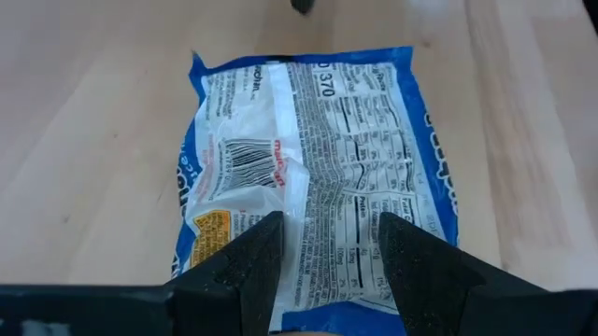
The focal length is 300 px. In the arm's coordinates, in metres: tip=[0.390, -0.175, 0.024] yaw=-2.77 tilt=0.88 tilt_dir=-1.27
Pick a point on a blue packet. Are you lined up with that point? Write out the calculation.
Blue packet: pixel (318, 177)
Spot straight below the gripper: (327, 229)
Offset right in the image ~ -0.002 m
Offset up in the image ~ 0.021 m
Image right, in the arm's axes = (cos(yaw), sin(yaw)) = (cos(-2.77), sin(-2.77)) = (-0.932, -0.363)
Image up, in the arm's axes = (-sin(yaw), cos(yaw)) = (0.363, -0.932)
Move = offset right * image right + offset up * image up = -0.002 * (-0.932, -0.363) + 0.021 * (0.363, -0.932) = (0.009, -0.019) m
Goal = tip + move = (0.390, -0.175) + (0.009, -0.019) = (0.399, -0.194) m
Distance to move = sqrt(0.009**2 + (-0.019)**2) = 0.021 m
Lined up (within 0.02 m)? 0.021 >= 0.02, so no
